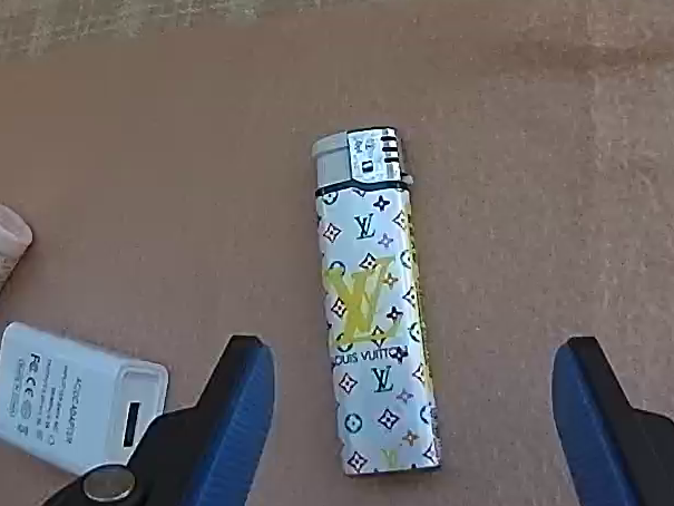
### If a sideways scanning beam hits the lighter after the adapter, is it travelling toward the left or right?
right

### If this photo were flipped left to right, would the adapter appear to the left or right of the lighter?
right

